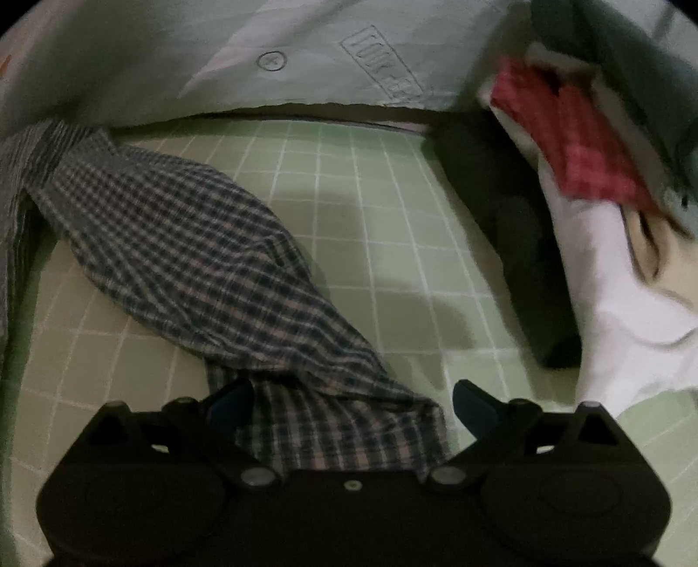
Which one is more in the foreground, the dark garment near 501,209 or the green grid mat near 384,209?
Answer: The dark garment.
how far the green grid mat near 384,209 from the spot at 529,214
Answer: 12.3 centimeters.
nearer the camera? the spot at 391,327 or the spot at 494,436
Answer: The spot at 494,436.
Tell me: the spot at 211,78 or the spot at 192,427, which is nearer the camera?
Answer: The spot at 192,427.
